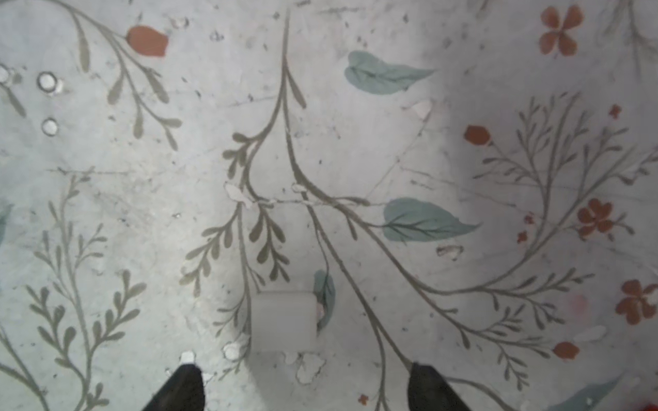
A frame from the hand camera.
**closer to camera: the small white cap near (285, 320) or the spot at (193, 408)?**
Closer: the spot at (193, 408)

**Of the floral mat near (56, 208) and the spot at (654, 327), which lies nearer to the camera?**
Going with the floral mat near (56, 208).

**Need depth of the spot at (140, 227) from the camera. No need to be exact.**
Close to 10 cm.

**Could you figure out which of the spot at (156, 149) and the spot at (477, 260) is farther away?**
The spot at (477, 260) sits farther back.

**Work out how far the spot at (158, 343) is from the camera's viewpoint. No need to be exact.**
11 cm, roughly.

